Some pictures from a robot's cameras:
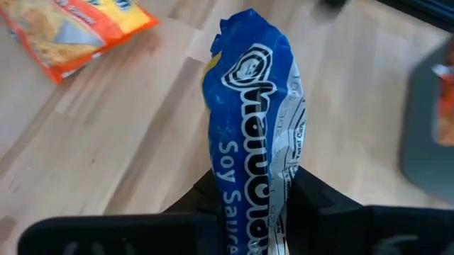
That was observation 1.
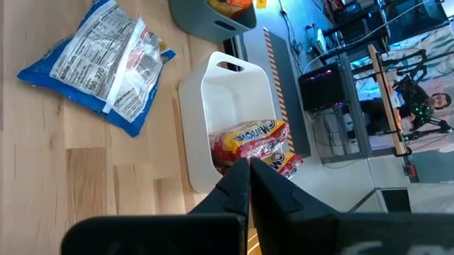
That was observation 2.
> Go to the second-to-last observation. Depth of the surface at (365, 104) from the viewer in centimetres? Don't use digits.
twenty-eight centimetres
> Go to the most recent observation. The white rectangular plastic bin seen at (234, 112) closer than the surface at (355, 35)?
yes
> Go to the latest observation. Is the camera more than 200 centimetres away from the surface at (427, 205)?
yes
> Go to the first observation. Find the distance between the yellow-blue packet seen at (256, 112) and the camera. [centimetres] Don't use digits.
six centimetres
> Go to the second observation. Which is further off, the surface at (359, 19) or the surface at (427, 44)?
the surface at (359, 19)
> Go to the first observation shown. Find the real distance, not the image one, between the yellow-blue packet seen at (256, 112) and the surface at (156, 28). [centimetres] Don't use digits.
twenty-five centimetres
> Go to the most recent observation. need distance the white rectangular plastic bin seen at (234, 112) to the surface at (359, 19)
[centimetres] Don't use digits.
three hundred eighty-seven centimetres
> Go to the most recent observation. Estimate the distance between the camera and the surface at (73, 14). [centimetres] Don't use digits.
twenty-six centimetres
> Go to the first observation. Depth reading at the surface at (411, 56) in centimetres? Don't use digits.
thirty-two centimetres
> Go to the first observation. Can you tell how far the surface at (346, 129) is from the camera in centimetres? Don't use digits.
twenty-six centimetres
